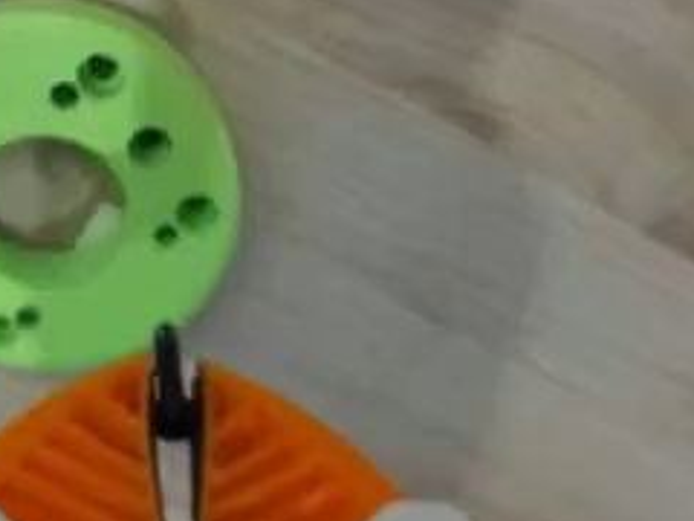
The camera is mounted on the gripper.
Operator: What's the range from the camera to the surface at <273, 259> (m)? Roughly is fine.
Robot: 0.27 m
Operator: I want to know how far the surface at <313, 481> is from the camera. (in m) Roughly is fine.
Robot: 0.17 m
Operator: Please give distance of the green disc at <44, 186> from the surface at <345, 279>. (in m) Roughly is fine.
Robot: 0.08 m
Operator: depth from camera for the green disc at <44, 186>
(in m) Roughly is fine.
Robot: 0.25 m
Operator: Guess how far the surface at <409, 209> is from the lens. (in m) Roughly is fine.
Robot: 0.27 m
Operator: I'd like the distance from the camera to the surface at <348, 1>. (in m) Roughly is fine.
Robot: 0.24 m
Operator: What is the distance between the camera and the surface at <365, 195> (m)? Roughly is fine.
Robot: 0.27 m
